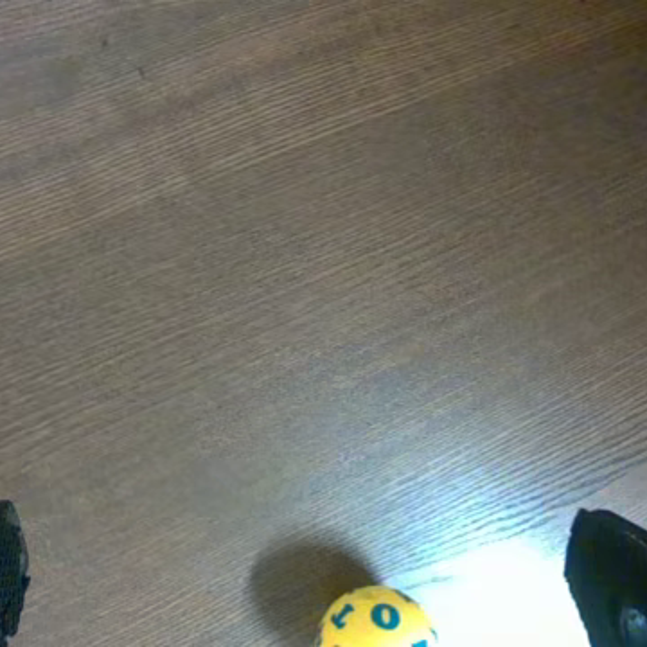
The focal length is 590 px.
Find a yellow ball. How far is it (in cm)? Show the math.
Pixel: (374, 619)
Endpoints: (326, 616), (425, 616)
Apparent span = 425 - 326 = 99 px
Actual span: about 4.9 cm
Distance = focal length * actual span / apparent span = 590 * 4.9 / 99 = 29.2 cm
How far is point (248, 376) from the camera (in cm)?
33.0
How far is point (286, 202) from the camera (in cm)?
34.2
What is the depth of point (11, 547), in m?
0.091
